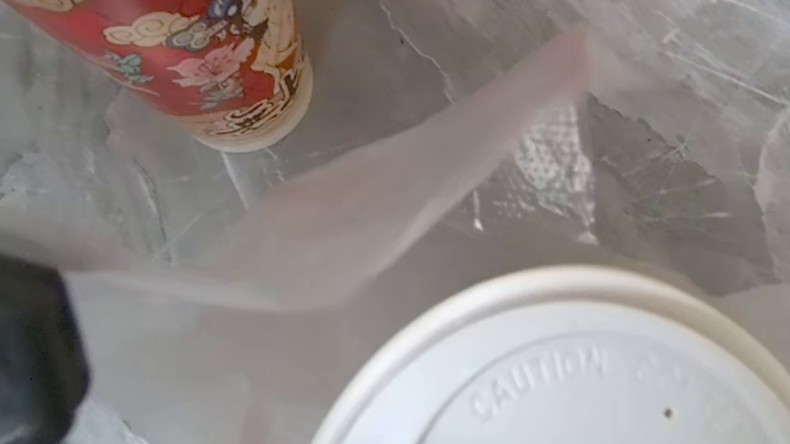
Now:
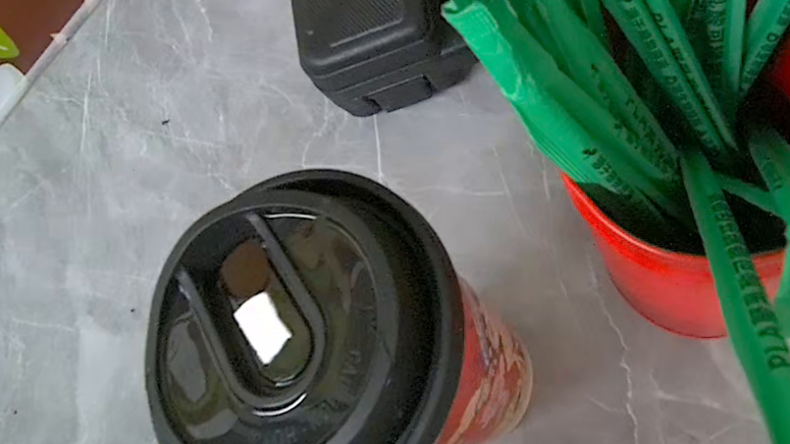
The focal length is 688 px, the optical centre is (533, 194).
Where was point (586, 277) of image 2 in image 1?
out of view
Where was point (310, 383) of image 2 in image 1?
out of view
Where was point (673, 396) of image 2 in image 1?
out of view
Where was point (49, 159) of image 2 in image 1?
out of view
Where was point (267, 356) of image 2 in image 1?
out of view
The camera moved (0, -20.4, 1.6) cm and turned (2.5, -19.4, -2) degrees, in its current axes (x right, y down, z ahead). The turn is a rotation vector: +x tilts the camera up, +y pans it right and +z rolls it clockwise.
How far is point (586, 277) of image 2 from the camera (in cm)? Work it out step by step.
Match in image 1: out of view, so can't triangulate
Estimated depth ≈ 34.6 cm
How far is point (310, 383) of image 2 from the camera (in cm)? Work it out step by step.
Match in image 1: out of view, so can't triangulate
Estimated depth ≈ 16.7 cm
